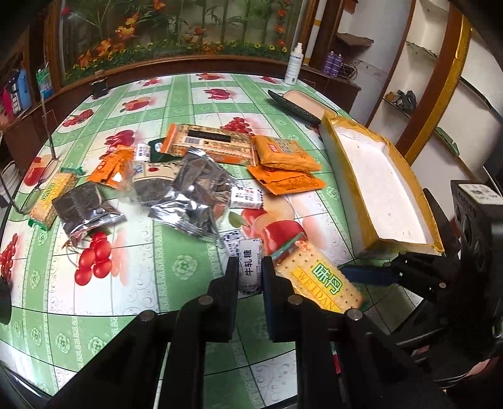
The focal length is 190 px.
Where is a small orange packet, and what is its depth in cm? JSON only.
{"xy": [280, 154], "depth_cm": 22.7}
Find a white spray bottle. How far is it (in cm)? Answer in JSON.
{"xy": [295, 57], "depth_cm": 50.4}
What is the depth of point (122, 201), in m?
0.19
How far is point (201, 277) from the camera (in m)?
0.16
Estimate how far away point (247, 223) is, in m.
0.20
